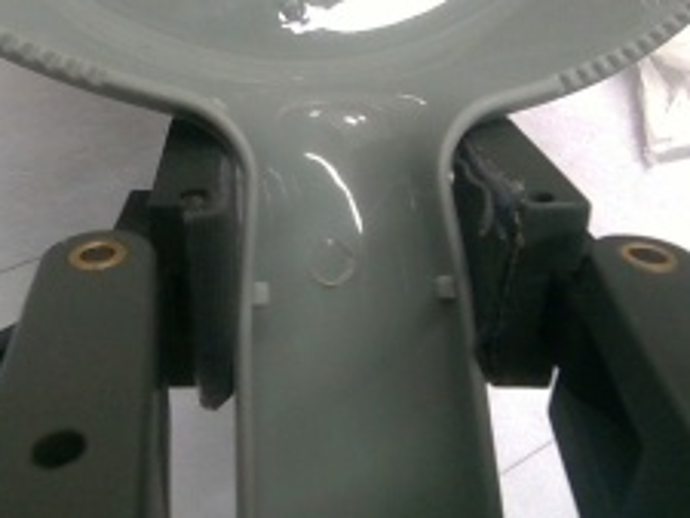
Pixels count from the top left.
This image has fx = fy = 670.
How far is pixel <449, 65> from where the picture was taken? Roughly 10.6 cm.
which one is more distant pixel <274, 384> or pixel <213, 498> Pixel <213, 498>.
Depth order question: does pixel <581, 314> come after pixel <182, 415> going away from the camera? No.
Along the viewing direction, how far away is pixel <409, 289>? Roughly 9.0 cm.
Depth to pixel <170, 206>, please. Roughly 7.6 cm.
Please determine how far apart pixel <274, 384> and pixel <409, 289> are. Roughly 2.2 cm.
Please estimate how far pixel <213, 498> lies from pixel <182, 415>. Roughly 1.9 cm.
